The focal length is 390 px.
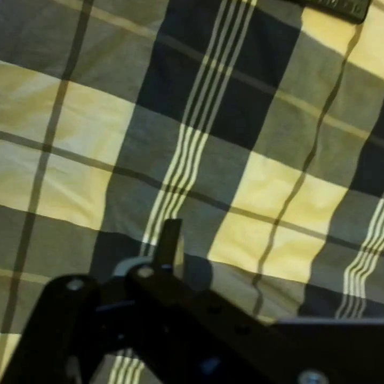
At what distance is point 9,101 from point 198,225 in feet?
0.835

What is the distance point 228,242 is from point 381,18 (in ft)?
1.111

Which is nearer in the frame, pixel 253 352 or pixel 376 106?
pixel 253 352

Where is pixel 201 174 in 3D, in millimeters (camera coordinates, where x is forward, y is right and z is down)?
(483, 13, -21)

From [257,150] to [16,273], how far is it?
1.075 feet

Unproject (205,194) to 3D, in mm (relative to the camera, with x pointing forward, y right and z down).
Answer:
(492, 17, 4)

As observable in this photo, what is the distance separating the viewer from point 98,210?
1.550 feet

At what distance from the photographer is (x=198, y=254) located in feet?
1.690

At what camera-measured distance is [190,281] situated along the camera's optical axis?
0.524m

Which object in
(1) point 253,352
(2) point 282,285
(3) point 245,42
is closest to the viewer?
(1) point 253,352

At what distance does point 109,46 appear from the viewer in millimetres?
423

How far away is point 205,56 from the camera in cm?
44.3

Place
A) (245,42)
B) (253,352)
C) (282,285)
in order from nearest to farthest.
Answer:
(253,352) → (245,42) → (282,285)

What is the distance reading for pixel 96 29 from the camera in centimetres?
41.6

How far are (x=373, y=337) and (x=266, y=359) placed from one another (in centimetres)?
3.3

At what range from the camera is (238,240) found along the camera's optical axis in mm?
520

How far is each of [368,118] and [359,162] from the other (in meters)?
0.060

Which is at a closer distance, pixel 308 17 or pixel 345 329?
pixel 345 329

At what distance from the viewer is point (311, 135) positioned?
49.5cm

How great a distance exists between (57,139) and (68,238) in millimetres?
119

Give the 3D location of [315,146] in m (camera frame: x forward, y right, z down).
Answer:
(0.501, 0.161, -0.059)

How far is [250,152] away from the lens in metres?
0.486

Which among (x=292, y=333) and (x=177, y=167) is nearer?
(x=292, y=333)
